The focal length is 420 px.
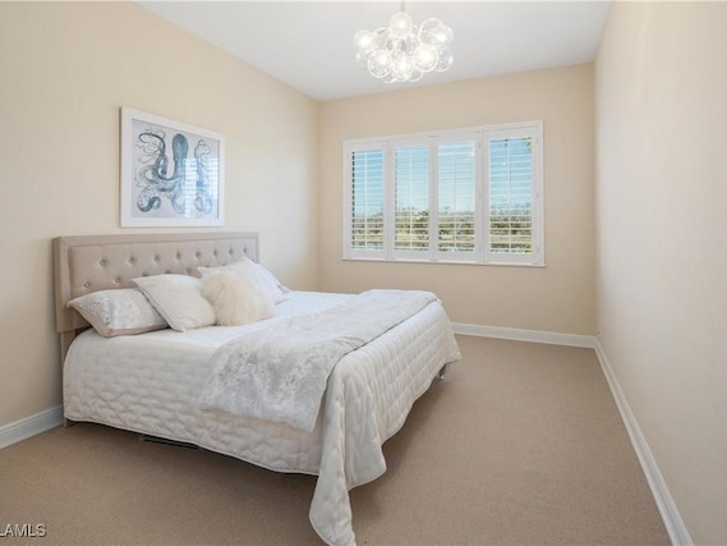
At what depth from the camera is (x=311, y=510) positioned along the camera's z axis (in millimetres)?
1542

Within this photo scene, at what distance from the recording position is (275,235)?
4484mm

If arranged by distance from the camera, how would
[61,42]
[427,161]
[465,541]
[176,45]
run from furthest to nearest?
[427,161], [176,45], [61,42], [465,541]

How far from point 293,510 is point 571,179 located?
12.4 feet

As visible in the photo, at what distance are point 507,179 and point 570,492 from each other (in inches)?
126

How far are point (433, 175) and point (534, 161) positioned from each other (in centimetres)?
104

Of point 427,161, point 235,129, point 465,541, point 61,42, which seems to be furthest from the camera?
point 427,161

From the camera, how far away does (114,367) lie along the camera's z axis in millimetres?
2249

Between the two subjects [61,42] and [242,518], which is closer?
[242,518]

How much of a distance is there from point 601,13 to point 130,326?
3.85 m

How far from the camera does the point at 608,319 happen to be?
3221mm

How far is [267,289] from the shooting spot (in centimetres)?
311

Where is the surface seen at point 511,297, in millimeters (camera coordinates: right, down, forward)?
(1544, 251, 4375)

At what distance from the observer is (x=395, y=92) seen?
4762 millimetres

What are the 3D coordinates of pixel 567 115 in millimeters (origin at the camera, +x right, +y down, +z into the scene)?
(1978, -1520, 4058)

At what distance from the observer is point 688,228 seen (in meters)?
1.43

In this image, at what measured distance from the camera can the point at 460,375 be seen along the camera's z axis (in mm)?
3344

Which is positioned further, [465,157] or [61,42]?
[465,157]

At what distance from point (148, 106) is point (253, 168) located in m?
1.19

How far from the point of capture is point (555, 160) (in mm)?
4133

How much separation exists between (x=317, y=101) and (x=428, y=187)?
177 cm

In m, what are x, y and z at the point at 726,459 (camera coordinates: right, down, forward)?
(0.99, 0.51, 1.14)
